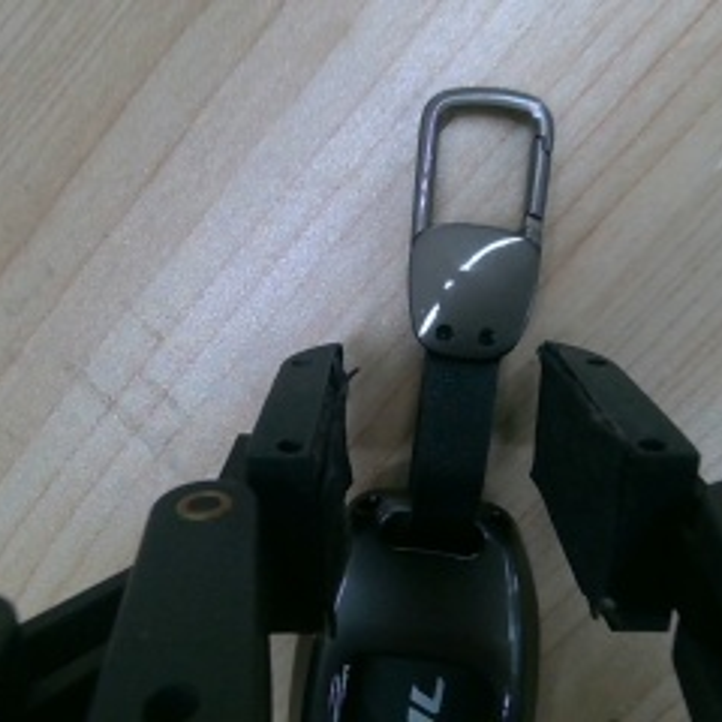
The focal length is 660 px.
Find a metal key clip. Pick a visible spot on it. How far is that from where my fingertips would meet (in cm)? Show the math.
Where the fingertips would meet: pixel (432, 404), depth ≈ 11.4 cm
Metal key clip: pixel (476, 263), depth ≈ 10.3 cm
Forward = object depth - fingertip depth = 10.3 - 11.4 = -1.1 cm
Right of the fingertips ≈ 0.6 cm
Down from the fingertips ≈ -2.3 cm
Distance = √(forward² + right² + down²) = √((-1.1)² + 0.6² + (-2.3)²) = 2.6 cm
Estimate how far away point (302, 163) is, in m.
0.112
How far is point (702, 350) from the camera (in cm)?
11.1
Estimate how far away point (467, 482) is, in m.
0.091
